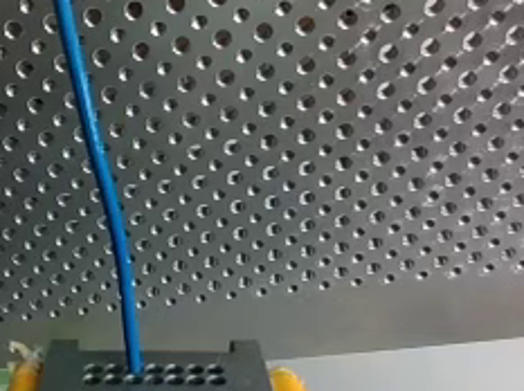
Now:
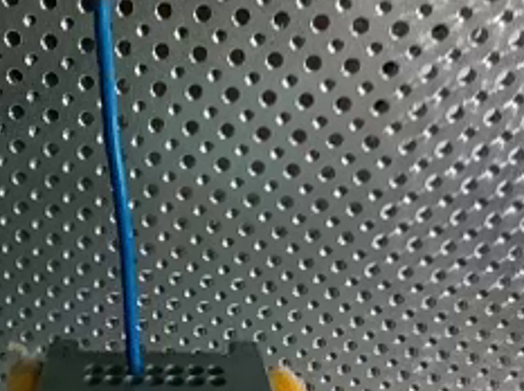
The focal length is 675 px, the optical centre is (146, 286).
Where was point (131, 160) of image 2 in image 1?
[30, 32]
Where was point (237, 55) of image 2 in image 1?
out of view
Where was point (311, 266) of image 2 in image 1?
[275, 110]
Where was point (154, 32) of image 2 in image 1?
out of view
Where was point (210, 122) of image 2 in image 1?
out of view
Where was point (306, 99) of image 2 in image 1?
out of view
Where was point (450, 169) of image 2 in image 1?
out of view
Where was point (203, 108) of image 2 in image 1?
out of view
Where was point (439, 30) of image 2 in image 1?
out of view
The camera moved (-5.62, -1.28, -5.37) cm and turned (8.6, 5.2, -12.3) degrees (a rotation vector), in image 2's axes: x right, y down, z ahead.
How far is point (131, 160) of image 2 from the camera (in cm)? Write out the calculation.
Same point in image 1: (30, 32)
Lens distortion: small
Corrected for the turn = (30, 32) rotated by (-8.6, -5.2, 12.3) degrees = (18, 114)
Shift in x = 18 - 131 = -113 px
Pixels from centre = 18 - 146 = -128 px
Depth = (focal length * move right - pixels from centre * move ahead) / shift = (675 * (-5.62) - (-128) * (-5.37)) / (-113) = (-3793.5 - 687.36) / (-113) = -4480.86 / (-113) = 39.7 cm
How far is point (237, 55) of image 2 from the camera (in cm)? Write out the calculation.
Same point in image 1: out of view, so can't triangulate
Depth by eye ≈ 36.2 cm
